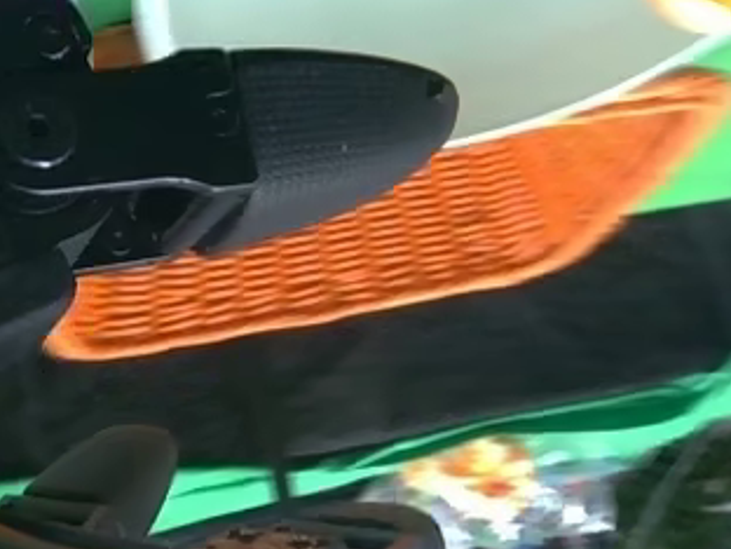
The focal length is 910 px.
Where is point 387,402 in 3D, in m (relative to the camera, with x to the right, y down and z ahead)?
(0.023, 0.138, 0.978)

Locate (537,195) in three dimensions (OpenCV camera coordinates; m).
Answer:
(0.092, -0.041, 0.515)

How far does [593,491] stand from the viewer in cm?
103.9

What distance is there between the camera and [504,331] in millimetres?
1028

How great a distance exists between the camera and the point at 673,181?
68.7cm

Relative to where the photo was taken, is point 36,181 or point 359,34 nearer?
point 36,181

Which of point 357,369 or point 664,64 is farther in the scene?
point 357,369

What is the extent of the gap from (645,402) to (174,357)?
542 millimetres

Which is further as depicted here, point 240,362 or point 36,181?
point 240,362

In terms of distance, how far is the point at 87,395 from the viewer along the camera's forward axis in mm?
895

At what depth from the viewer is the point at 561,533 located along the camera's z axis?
3.381ft

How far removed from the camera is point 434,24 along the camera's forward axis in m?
0.332

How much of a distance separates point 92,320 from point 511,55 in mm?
243

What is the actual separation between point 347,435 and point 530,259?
1.559 feet

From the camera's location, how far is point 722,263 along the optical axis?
109.4 centimetres

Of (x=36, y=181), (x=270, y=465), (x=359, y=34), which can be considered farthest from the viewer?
(x=270, y=465)

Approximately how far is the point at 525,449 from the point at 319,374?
0.246m

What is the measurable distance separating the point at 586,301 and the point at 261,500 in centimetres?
43.3

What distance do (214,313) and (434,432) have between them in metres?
0.559

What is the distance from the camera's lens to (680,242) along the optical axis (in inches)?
43.02

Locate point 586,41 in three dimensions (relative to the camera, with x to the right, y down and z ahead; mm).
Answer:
(75, -79, 331)

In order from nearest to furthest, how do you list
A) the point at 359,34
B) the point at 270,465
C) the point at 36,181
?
the point at 36,181 < the point at 359,34 < the point at 270,465

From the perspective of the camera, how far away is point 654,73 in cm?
33.0
